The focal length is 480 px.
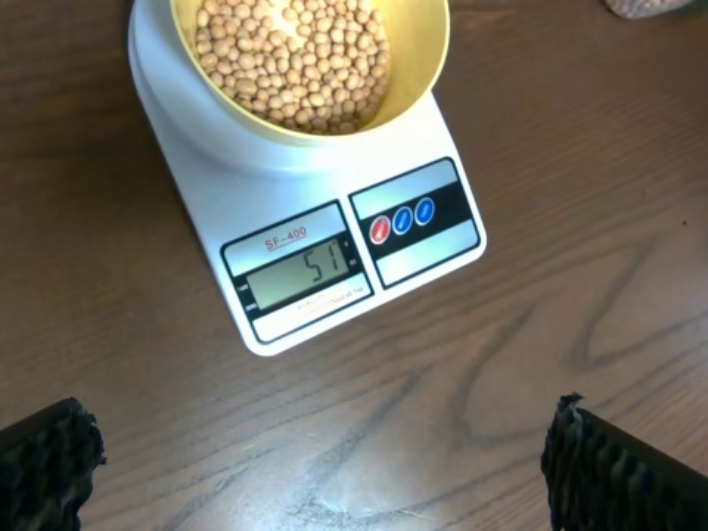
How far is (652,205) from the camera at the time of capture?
0.34 metres

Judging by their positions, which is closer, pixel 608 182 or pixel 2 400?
pixel 2 400

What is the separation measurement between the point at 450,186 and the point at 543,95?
112mm

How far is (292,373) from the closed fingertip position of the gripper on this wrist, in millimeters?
168

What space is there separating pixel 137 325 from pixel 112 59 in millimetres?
143

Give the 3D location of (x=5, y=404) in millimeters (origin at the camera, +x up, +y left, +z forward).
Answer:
(-67, 167, 218)

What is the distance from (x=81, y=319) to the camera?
23.2 cm

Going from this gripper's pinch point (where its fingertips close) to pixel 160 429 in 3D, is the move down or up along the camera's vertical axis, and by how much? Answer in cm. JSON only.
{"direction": "down", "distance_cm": 5.0}

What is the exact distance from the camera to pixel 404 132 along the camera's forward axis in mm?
268

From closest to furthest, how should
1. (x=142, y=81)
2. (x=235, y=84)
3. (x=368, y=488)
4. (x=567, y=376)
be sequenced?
(x=235, y=84), (x=142, y=81), (x=368, y=488), (x=567, y=376)

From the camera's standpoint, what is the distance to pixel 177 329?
0.24 metres

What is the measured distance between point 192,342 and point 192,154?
9.7cm

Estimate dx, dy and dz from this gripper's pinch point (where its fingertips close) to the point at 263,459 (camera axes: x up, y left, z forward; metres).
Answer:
(-0.069, 0.042, 0.155)

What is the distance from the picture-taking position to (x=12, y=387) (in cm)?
21.9

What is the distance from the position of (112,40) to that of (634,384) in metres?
0.38

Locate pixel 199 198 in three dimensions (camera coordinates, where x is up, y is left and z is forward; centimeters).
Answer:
(3.3, 7.6, 23.2)

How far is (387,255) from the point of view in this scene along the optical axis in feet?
0.86

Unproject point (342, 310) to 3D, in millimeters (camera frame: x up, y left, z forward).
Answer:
(-24, 6, 255)

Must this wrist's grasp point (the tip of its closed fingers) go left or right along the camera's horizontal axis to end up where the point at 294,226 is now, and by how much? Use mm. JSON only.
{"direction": "left", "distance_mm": 24}

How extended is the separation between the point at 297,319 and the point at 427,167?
11.1cm

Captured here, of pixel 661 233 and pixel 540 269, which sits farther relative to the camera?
pixel 661 233

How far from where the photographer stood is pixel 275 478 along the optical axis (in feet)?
0.82

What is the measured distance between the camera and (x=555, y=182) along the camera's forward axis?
0.32 m

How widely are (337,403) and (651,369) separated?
21.6 cm

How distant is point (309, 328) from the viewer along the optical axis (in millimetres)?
249

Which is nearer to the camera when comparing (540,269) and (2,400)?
(2,400)

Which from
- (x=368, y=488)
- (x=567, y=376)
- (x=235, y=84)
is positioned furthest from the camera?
(x=567, y=376)
